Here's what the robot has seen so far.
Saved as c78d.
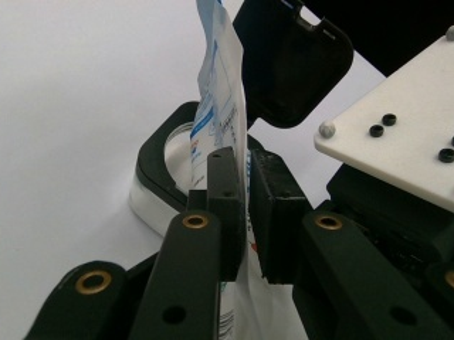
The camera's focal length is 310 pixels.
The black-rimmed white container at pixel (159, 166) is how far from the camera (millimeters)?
185 mm.
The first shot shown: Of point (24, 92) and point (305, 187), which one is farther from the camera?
Point (305, 187).
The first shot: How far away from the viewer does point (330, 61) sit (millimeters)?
181 mm.
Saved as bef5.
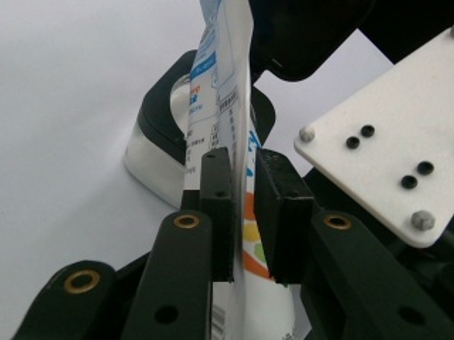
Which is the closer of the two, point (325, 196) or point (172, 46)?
Point (325, 196).
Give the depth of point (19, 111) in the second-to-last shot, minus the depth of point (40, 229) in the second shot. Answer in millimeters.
58 mm.
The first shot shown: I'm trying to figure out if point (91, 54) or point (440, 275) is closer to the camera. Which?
Point (440, 275).
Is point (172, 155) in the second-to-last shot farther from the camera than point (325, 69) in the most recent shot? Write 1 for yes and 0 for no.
0
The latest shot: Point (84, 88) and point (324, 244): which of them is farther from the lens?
Point (84, 88).
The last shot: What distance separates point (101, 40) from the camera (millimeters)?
267 mm.
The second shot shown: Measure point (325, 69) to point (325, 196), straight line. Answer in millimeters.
310 mm.
